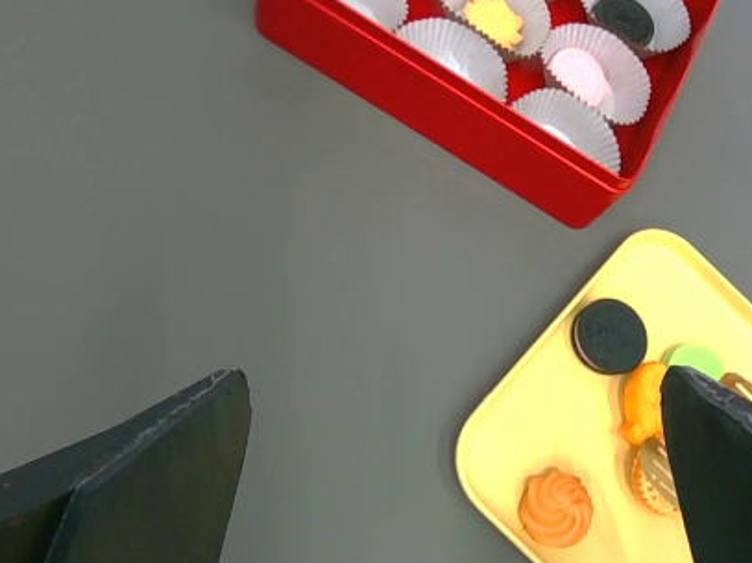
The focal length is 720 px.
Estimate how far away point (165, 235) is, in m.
0.384
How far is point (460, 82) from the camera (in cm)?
39.5
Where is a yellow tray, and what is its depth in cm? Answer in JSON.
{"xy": [553, 412], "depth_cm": 41.1}
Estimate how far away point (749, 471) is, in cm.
10.2
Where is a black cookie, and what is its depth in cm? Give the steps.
Position in the image: (610, 338)
Edge pixels: (608, 299), (608, 373)
Span in pixels = 373 − 299 = 74 px
Real span ≈ 4.5 cm
Depth = focal length × real span ÷ span in pixels = 720 × 4.5 ÷ 74 = 43.8 cm
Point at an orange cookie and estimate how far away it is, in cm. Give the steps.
Position in the image: (643, 388)
Edge pixels: (641, 446), (645, 363)
Span in pixels = √((645 − 641)² + (446 − 363)²) = 83 px
Real span ≈ 4.7 cm
Depth = focal length × real span ÷ span in pixels = 720 × 4.7 ÷ 83 = 40.8 cm
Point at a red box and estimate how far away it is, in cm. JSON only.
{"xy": [302, 19], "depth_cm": 41.0}
